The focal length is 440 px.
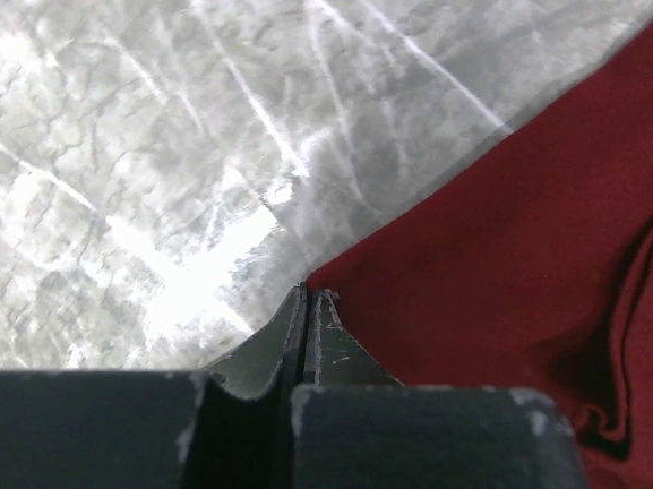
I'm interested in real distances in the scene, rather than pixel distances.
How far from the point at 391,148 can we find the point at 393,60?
27 mm

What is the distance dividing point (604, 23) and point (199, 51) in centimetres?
12.3

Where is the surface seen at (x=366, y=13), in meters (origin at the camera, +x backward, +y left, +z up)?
(-0.133, -0.012, 0.070)

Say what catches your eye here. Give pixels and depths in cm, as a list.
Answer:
- t-shirt (535,256): 14.2 cm

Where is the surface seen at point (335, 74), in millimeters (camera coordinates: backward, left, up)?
(-137, -3, 53)

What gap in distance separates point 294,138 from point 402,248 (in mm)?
50

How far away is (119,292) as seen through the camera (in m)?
0.16

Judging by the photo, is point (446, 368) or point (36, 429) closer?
point (36, 429)

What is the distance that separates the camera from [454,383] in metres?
0.15

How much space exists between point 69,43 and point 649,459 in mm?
235

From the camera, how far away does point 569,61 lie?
13.4 centimetres

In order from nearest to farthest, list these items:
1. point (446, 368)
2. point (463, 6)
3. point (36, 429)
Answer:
point (36, 429), point (463, 6), point (446, 368)

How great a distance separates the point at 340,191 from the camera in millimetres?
145

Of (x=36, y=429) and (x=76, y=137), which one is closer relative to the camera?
(x=36, y=429)

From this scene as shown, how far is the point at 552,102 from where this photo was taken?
0.14 m

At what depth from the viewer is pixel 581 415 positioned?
15.0 centimetres

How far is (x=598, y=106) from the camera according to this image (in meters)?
0.13

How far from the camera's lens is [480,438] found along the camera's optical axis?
0.101 feet
